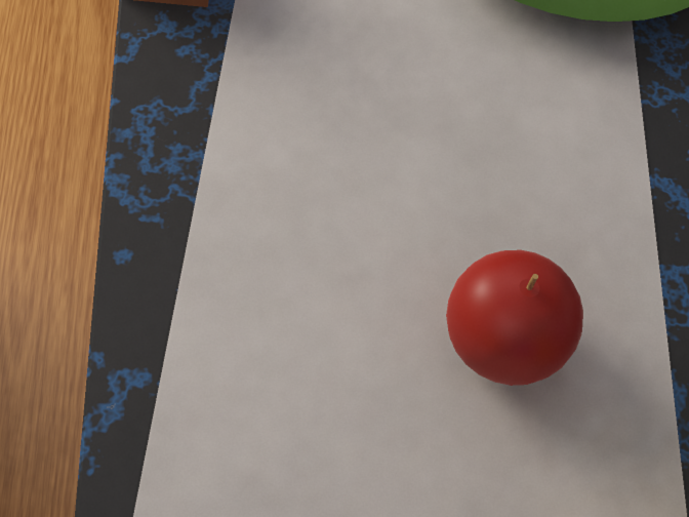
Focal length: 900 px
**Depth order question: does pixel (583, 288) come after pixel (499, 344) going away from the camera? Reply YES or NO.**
YES.

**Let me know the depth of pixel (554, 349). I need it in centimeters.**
Pixel (554, 349) sits about 38.6 cm away.

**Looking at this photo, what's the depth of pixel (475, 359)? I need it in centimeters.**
Pixel (475, 359) sits about 39.6 cm away.

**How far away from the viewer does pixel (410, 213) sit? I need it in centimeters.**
Approximately 47.0 cm.

